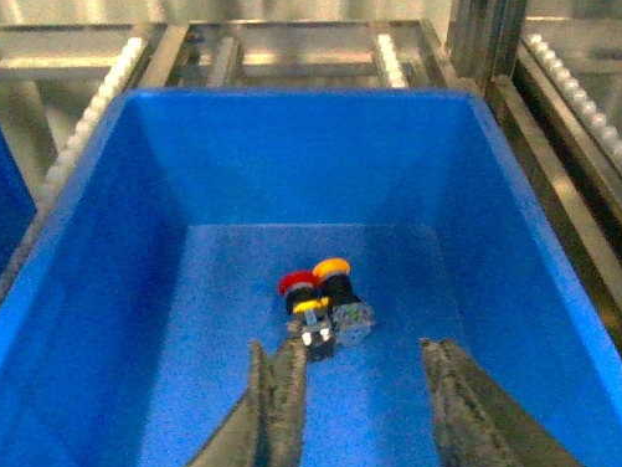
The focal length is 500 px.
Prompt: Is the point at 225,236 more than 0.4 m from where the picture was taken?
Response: yes

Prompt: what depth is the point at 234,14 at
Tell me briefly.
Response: Depth: 1.045 m.

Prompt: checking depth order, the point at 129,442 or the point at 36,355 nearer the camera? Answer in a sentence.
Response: The point at 36,355 is nearer.

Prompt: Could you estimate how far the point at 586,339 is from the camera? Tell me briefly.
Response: Roughly 0.264 m.

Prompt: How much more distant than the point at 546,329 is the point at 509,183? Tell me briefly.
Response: by 0.069 m

